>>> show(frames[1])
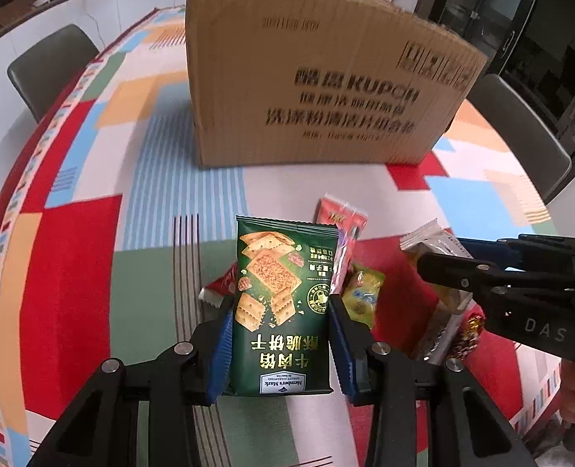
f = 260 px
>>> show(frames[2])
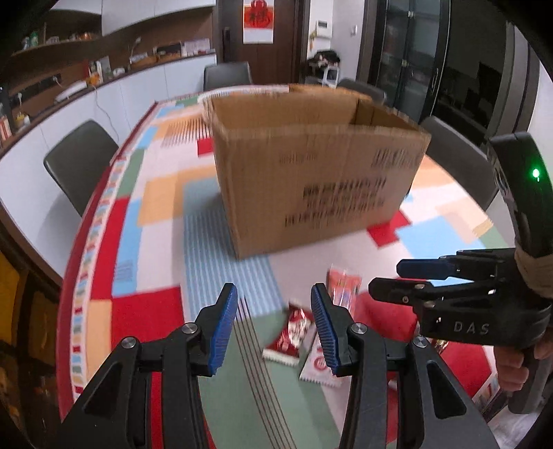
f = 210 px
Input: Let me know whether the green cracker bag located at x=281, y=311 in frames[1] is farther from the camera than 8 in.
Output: no
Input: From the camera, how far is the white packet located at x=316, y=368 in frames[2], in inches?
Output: 6.5
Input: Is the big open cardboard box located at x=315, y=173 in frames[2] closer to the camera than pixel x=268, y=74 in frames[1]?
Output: no
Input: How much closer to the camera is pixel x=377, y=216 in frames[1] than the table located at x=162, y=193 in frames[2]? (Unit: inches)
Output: 4.5
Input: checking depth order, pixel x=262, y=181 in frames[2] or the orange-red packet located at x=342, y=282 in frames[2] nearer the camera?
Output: pixel x=262, y=181 in frames[2]
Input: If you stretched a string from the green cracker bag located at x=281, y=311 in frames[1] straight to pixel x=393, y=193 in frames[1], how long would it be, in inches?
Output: 6.9
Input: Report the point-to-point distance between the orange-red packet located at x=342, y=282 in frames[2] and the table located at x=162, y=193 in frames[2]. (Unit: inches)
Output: 12.2
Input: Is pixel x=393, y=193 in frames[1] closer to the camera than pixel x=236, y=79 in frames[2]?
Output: yes
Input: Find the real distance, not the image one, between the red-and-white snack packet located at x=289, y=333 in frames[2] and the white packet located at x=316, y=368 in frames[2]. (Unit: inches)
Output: 1.8
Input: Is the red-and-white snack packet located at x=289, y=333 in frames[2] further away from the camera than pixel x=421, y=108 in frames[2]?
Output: no
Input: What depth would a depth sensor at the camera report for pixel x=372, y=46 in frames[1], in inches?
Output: 4.9
